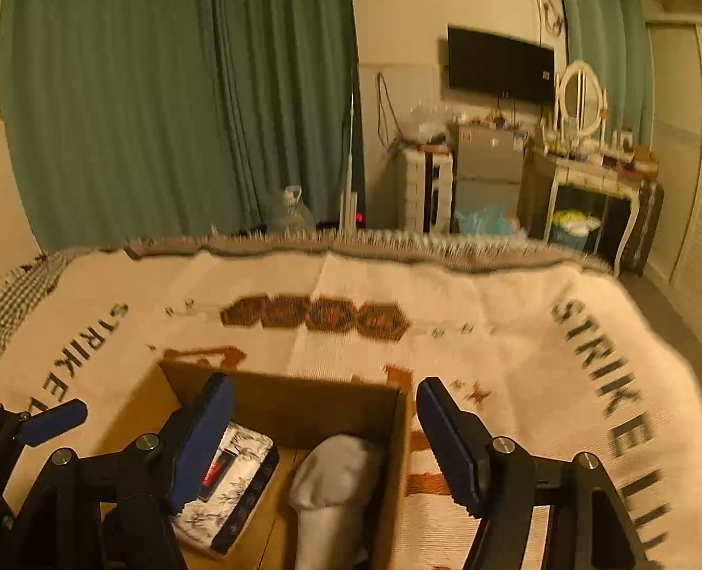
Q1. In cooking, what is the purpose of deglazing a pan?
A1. To loosen browned bits for a sauce

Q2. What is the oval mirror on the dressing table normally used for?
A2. Viewing one's reflection while grooming

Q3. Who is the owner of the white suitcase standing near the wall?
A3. The photo does not show who owns the suitcase.

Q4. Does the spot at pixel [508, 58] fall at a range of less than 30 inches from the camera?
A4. no

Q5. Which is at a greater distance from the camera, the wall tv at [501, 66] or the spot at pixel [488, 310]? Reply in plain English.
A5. Ranking the wall tv at [501, 66] and the spot at pixel [488, 310] by depth, the farther comes out as the wall tv at [501, 66].

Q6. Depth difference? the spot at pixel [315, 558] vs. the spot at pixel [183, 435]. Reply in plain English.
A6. Compared with the spot at pixel [183, 435], the spot at pixel [315, 558] is farther from the lens by 3 inches.

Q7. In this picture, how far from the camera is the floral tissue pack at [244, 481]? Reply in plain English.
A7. The depth of the floral tissue pack at [244, 481] is 8 inches.

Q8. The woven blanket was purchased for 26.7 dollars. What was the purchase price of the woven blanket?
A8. 26.7 dollars

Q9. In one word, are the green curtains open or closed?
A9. Closed

